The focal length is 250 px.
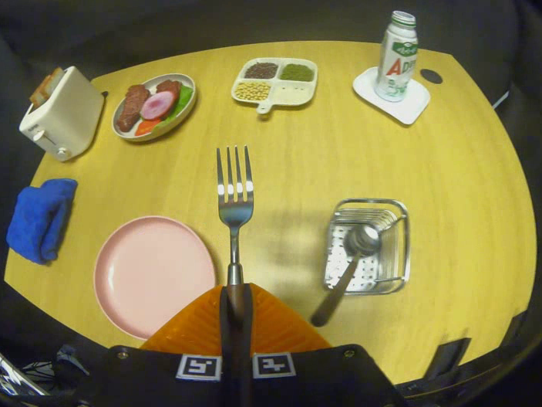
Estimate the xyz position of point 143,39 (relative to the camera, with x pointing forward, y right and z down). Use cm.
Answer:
(48.1, -33.1, -51.1)

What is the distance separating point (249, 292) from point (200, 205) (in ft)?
0.84

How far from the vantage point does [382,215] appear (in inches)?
10.88

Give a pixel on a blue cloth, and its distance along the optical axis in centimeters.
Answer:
(41, 219), 32.0 centimeters

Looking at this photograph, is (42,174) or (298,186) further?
(42,174)

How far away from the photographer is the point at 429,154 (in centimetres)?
34.0

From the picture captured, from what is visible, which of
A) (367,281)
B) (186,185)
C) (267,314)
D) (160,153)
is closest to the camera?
(267,314)

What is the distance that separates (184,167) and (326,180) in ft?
0.74

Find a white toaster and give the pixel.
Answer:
(64,113)

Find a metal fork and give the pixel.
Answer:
(235, 198)

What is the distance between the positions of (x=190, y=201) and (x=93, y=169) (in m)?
0.26

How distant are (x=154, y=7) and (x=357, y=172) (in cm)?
62.1

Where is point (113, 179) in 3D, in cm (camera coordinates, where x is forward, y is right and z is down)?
(40.6, -29.3, -4.9)

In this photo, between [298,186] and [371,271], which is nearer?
[371,271]

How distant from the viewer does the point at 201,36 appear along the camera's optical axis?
0.49 metres

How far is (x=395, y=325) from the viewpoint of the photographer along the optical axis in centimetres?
24.3

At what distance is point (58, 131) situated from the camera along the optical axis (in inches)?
14.14

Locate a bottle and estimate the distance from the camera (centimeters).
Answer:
(396, 57), 29.3 centimeters

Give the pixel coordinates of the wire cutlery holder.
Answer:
(368, 245)

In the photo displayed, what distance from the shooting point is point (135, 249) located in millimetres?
328

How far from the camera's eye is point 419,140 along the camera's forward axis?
35.4 cm

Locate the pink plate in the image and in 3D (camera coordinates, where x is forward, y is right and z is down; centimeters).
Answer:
(150, 272), at (31.3, -16.4, 11.3)

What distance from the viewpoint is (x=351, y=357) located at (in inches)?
2.62
